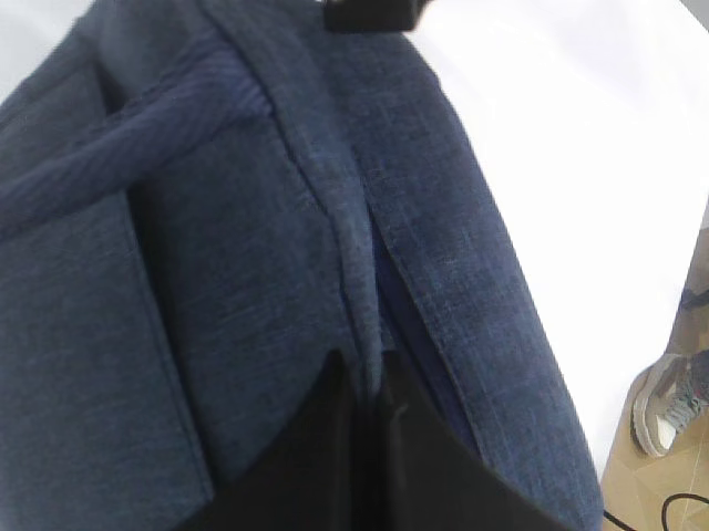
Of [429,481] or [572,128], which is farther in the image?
[572,128]

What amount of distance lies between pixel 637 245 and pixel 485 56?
0.670 feet

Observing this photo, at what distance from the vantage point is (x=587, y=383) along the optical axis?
0.403 metres

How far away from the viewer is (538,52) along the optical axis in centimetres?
47.6

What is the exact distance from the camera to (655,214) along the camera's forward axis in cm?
48.8

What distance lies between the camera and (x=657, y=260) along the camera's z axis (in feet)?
1.551

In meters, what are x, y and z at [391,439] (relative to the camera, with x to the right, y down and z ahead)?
(0.006, 0.029, 0.082)

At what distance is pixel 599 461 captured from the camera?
0.388m

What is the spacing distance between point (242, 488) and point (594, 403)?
1.281 feet

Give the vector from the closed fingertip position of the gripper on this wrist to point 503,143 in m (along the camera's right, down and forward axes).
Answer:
(0.114, -0.117, 0.309)

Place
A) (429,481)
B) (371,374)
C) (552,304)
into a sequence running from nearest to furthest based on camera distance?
(429,481) < (371,374) < (552,304)

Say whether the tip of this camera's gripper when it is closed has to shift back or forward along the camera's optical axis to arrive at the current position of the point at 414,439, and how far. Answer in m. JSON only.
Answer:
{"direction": "back", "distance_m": 0.038}

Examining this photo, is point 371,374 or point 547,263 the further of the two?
point 547,263

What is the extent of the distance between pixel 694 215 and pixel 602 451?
256 millimetres

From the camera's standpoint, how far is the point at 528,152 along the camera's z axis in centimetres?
43.9

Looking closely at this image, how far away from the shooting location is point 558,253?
0.424 meters

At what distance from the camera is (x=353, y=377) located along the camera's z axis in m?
0.103

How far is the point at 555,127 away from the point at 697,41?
27.9 cm

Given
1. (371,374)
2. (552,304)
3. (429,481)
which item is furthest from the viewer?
(552,304)

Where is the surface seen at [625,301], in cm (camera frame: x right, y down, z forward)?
(21.8, 4.3, 44.2)

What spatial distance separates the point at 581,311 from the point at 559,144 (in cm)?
14.0

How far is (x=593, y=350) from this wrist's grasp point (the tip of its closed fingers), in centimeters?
34.6

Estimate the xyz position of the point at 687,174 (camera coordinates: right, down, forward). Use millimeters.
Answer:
(319, -70, 527)

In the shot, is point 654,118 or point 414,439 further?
point 654,118

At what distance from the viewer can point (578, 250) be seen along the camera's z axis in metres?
0.434

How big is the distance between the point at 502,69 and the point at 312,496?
0.440 metres
